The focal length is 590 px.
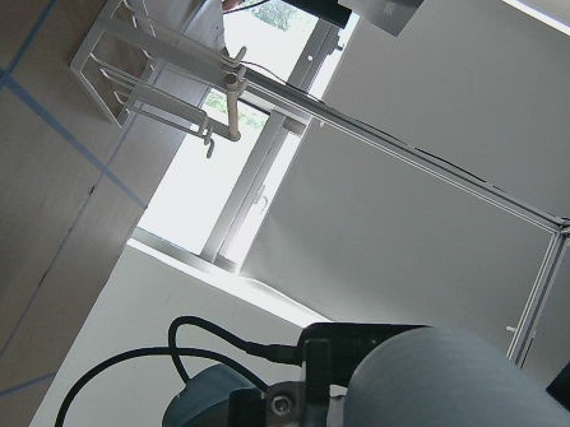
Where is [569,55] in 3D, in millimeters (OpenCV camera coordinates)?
(1334, -743, 2718)

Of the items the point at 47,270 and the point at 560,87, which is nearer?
the point at 47,270

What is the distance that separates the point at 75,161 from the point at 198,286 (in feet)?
5.589

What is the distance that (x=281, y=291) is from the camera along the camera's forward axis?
2.555 meters

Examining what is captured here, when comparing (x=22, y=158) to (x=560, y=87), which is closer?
(x=22, y=158)

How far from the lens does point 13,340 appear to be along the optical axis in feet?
3.071

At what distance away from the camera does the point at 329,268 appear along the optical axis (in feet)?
8.420

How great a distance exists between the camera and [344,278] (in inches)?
100.81

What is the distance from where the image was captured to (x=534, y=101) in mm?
2699

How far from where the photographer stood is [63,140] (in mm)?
759

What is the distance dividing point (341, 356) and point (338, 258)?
224.3 centimetres

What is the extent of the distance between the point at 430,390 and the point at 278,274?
2424mm

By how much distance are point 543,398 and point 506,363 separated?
1.9 cm

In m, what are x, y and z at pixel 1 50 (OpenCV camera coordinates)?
(-0.254, -0.147, 0.543)

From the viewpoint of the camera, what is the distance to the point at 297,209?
8.537 ft

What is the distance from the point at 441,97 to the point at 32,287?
2.209 metres

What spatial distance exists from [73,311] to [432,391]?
1.133m

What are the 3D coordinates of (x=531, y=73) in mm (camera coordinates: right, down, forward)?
(1147, -654, 2711)

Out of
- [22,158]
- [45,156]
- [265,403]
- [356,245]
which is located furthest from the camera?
[356,245]

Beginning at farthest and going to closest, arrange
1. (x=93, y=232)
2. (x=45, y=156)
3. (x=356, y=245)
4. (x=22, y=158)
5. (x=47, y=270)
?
(x=356, y=245) > (x=93, y=232) > (x=47, y=270) > (x=45, y=156) > (x=22, y=158)

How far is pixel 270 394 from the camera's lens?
20.4 cm

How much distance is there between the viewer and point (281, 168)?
2794mm
